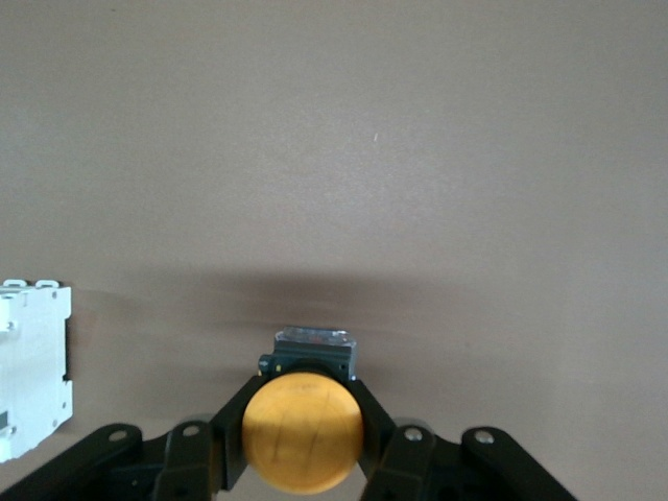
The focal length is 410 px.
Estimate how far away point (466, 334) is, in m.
0.22
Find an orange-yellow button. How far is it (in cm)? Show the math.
Pixel: (303, 420)
Opposite edges: (242, 433), (362, 433)
Apparent size = 362 − 242 = 120 px
True size ≈ 3.7 cm
Distance = focal length × true size / apparent size = 410 × 3.7 / 120 = 12.6 cm
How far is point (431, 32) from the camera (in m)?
0.21
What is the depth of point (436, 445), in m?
0.11
